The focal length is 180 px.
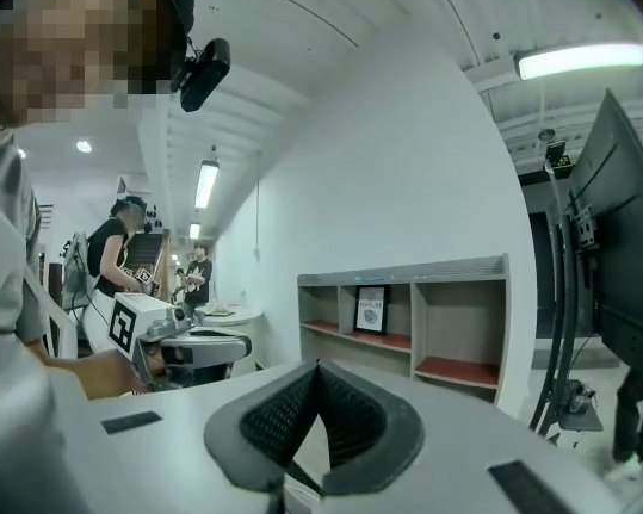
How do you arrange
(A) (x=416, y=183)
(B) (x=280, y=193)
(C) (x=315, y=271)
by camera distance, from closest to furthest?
(A) (x=416, y=183) → (C) (x=315, y=271) → (B) (x=280, y=193)

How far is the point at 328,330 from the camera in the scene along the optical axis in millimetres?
770

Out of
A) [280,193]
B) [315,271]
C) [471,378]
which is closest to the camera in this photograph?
[471,378]

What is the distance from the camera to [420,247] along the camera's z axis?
1.984 feet

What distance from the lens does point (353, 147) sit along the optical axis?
877mm

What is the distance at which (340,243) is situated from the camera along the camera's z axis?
914mm

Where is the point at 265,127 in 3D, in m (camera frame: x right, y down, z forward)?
(-0.583, -1.389, 1.662)

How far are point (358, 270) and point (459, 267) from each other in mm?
419

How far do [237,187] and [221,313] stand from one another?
82.20 inches

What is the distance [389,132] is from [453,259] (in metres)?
0.61

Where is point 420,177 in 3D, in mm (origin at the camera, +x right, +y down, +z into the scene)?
(372, -306, 610)

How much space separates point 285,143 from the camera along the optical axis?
1500mm

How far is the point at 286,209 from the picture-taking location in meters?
1.38

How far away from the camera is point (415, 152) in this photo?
0.62m

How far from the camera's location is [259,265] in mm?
1726

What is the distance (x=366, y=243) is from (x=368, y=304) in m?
0.27

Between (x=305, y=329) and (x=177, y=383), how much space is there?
2.728 feet

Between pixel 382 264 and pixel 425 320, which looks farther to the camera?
pixel 382 264

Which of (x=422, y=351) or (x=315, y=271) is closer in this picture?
(x=422, y=351)

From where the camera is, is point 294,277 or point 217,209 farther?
point 217,209

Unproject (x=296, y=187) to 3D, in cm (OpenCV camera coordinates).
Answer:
(-18.3, -51.4, 129.4)

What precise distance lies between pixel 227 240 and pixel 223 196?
2.634 feet

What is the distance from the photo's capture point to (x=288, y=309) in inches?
50.43
